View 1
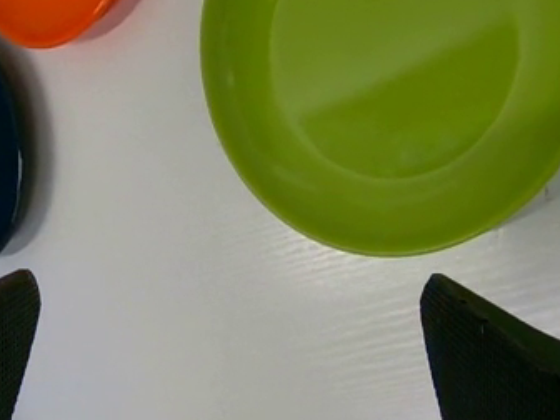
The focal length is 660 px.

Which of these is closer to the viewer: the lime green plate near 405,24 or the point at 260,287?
The lime green plate near 405,24.
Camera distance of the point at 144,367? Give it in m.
0.346 m.
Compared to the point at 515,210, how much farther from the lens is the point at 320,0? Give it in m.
0.037 m.
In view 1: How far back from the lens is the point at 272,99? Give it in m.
0.262 m.
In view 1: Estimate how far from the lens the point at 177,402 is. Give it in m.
0.335 m.
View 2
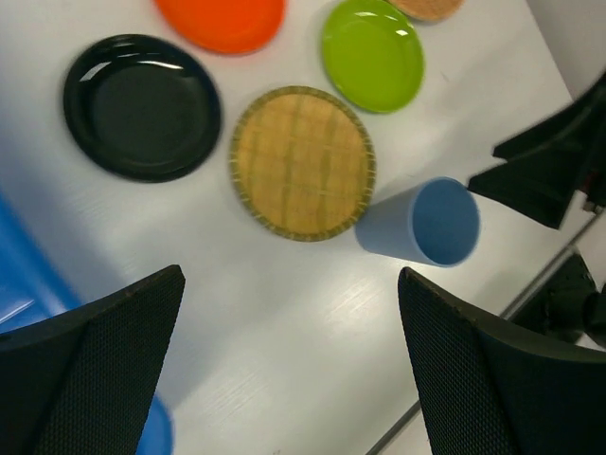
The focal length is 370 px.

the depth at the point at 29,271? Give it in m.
0.221 m.
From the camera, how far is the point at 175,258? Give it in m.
0.383 m.
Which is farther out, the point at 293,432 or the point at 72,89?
The point at 293,432.
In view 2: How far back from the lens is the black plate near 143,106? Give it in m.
0.372 m.
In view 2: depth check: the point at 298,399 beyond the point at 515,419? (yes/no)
Yes.
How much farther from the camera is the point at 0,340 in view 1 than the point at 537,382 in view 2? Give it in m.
0.067 m.
